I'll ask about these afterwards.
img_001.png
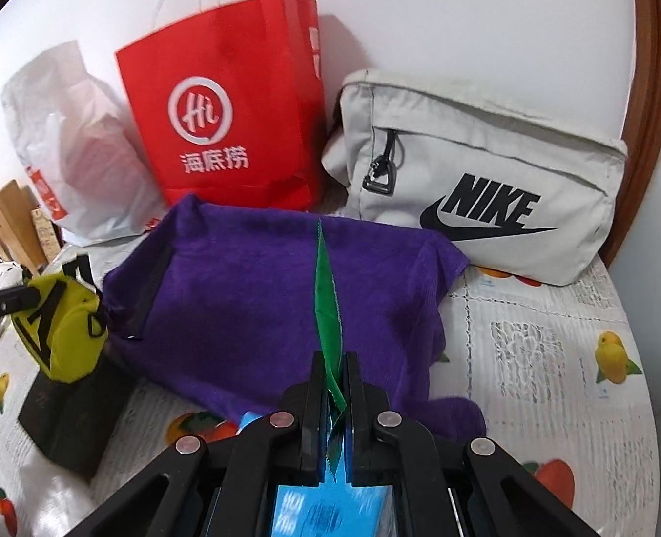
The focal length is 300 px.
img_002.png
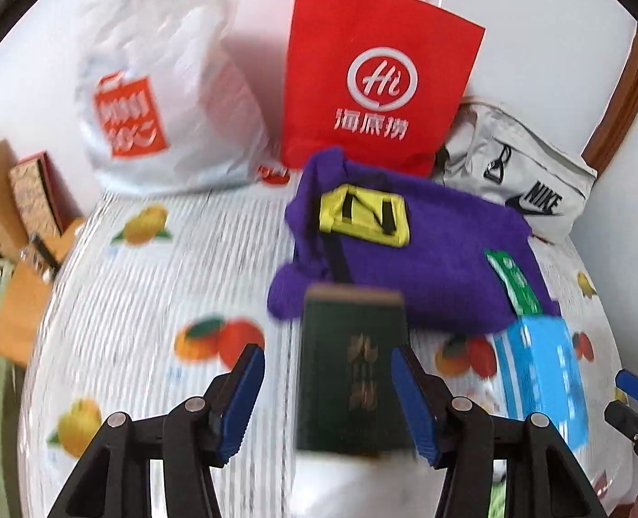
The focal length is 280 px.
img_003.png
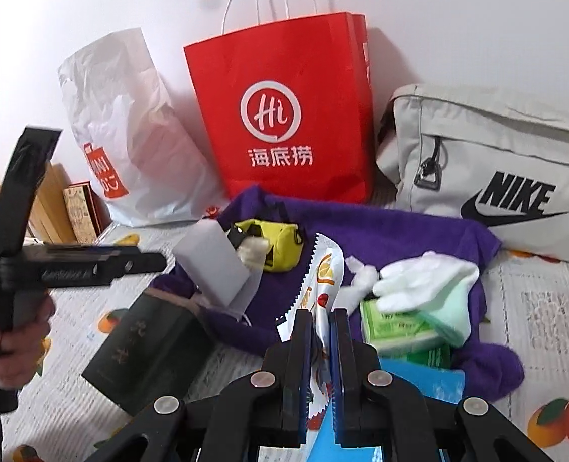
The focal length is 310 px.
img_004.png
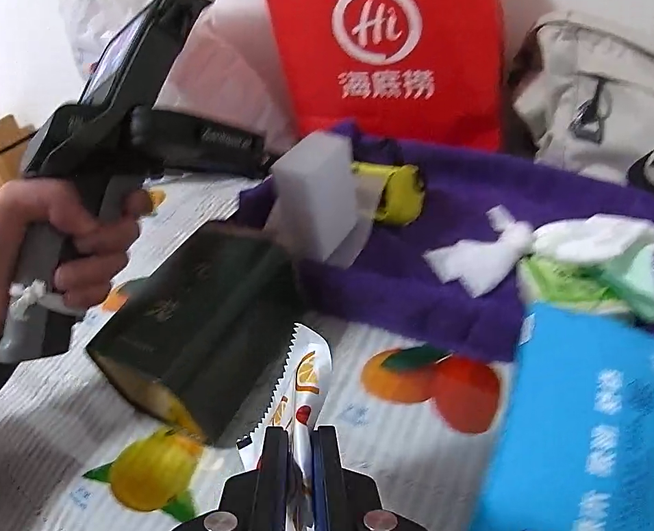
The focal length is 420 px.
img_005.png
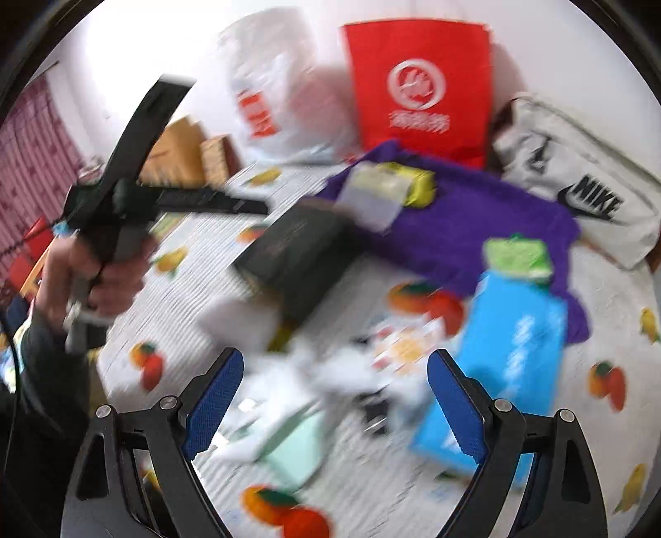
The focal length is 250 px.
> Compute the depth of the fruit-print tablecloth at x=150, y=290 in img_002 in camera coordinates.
About 247 mm.
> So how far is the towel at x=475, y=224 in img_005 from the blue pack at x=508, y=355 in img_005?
Looks like 213 mm.
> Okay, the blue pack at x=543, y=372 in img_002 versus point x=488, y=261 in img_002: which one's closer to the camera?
The nearer one is the blue pack at x=543, y=372 in img_002.
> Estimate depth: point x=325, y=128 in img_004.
That's 462 mm.
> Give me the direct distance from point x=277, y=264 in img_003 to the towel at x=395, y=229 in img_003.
149 mm or so.
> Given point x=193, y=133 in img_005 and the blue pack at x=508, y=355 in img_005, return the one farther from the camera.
Point x=193, y=133 in img_005 is further away.
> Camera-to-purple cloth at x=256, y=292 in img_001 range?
289 mm.
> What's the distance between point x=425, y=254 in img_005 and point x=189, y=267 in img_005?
The distance is about 326 mm.
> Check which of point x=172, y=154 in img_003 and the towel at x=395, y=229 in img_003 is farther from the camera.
Point x=172, y=154 in img_003 is farther.
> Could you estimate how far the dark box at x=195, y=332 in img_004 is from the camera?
Close to 201 mm.
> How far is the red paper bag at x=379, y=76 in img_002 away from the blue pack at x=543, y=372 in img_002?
Roughly 364 mm in a straight line.
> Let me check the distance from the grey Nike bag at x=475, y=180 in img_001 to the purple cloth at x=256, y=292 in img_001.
They're about 234 mm apart.
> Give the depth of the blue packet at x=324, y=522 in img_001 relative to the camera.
About 105 mm.
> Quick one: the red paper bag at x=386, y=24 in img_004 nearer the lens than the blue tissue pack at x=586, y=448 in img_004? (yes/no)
no
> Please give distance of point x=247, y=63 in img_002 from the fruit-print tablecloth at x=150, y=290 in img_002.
approx 349 mm
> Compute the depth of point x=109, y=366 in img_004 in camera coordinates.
Point x=109, y=366 in img_004 sits about 202 mm away.
